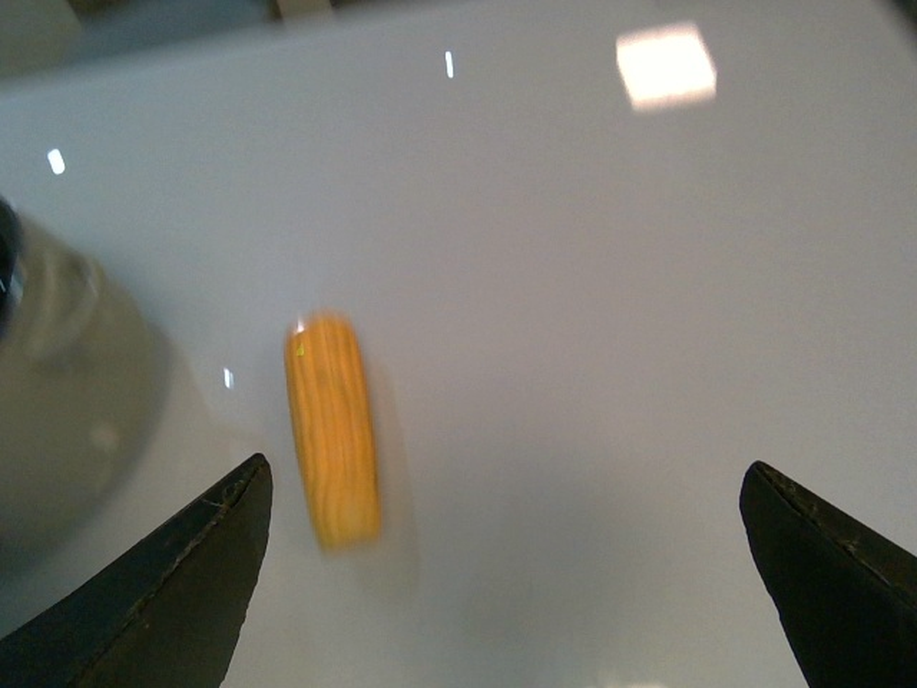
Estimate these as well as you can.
fingertip plane to the lid = 24.6 cm
the corn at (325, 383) left-right relation to gripper = left
sideways offset of the lid from fingertips = 27.3 cm left
the corn along-axis offset from the gripper tips = 22.8 cm
